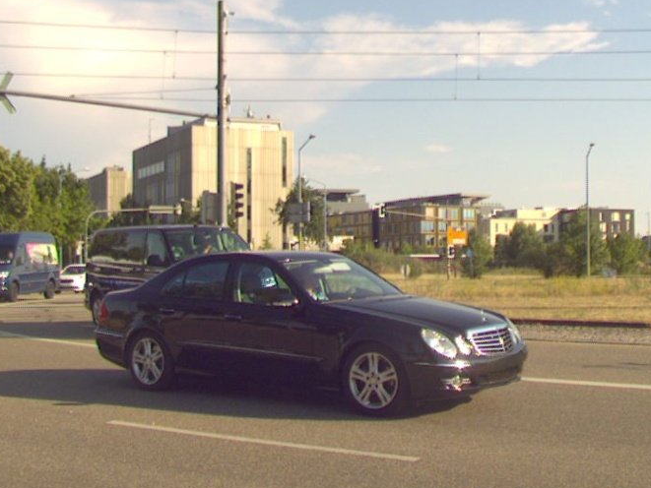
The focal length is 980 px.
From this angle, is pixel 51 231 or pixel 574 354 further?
pixel 51 231

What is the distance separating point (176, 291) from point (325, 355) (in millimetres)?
1993

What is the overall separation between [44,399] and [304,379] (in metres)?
3.15

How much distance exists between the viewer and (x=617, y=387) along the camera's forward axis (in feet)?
34.5

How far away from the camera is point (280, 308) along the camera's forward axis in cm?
1074

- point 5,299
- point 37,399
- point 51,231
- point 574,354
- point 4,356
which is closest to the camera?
point 37,399

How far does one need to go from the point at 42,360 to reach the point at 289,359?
7.06 m

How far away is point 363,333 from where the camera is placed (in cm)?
863

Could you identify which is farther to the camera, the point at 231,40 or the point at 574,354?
the point at 231,40

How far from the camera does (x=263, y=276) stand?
10.7m

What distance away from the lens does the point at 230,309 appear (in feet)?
30.6

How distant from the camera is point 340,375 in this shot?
28.1 feet

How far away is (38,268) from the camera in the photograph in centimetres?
3785

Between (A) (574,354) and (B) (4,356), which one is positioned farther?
(B) (4,356)

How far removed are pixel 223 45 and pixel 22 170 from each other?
106ft

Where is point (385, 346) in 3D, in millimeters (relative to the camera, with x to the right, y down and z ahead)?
(530, 894, 8840)

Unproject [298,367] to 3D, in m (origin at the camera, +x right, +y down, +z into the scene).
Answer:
(-0.24, 1.08, 8.87)

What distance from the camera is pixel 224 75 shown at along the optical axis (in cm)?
2876

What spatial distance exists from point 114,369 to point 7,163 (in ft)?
156

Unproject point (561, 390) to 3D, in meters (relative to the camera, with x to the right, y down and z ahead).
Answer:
(2.50, 1.50, 10.48)

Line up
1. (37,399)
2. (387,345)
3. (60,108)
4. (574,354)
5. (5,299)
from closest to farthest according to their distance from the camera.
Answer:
(387,345), (37,399), (574,354), (60,108), (5,299)

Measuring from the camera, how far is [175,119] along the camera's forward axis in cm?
2843

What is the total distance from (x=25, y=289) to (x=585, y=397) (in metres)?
29.8
